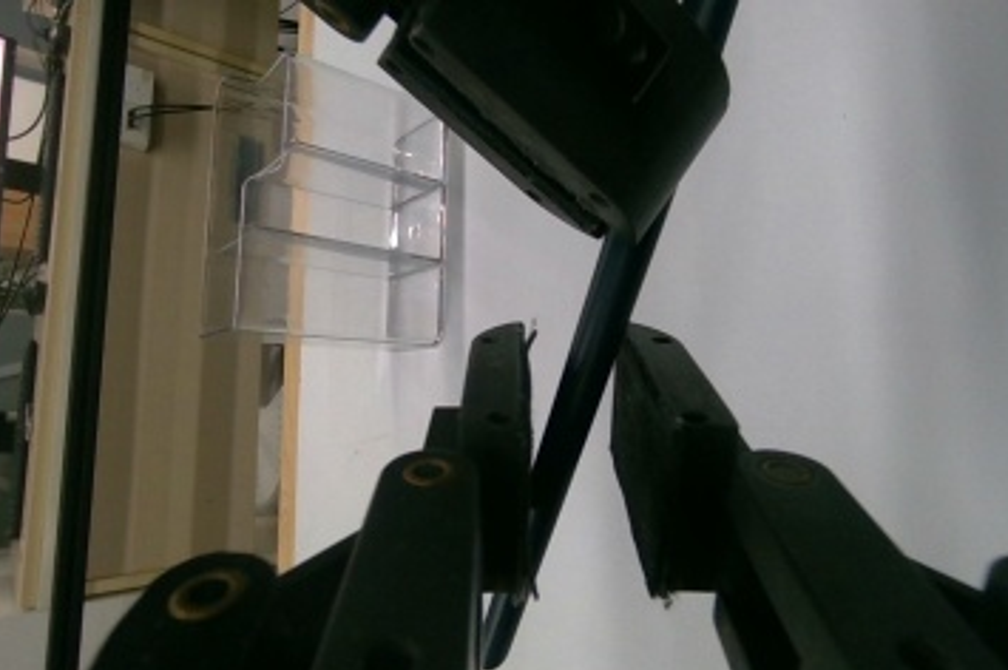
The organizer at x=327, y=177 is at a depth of 277 mm.
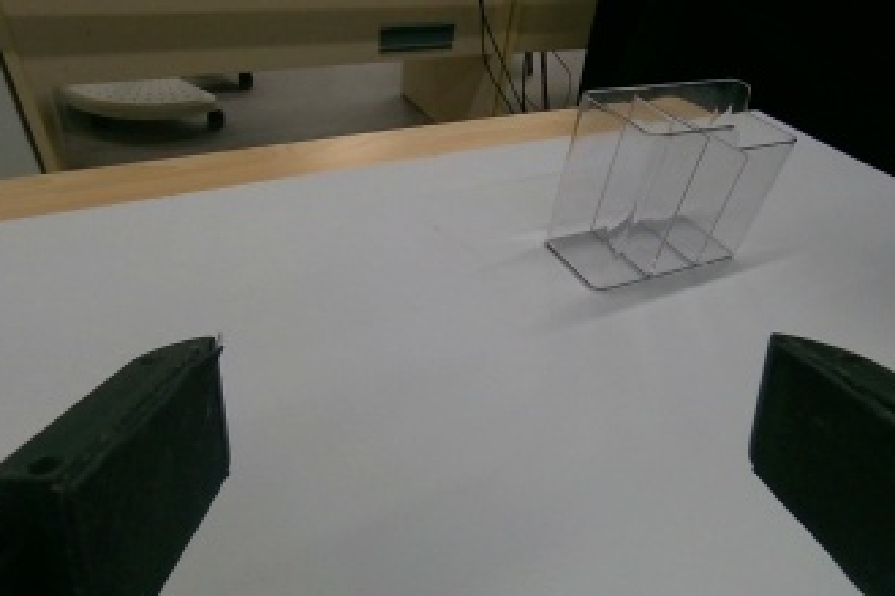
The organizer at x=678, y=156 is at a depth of 302 mm.
